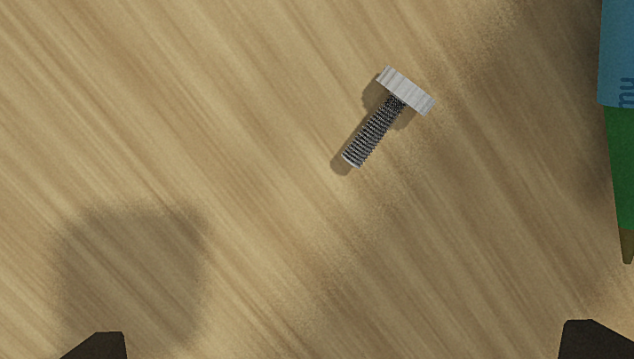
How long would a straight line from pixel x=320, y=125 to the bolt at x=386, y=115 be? They're about 1.8 centimeters apart.
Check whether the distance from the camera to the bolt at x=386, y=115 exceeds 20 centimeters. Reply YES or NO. NO
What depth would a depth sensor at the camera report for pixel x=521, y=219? I'd say 13.5 centimeters.
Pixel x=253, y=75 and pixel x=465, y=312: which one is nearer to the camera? The nearer one is pixel x=253, y=75.
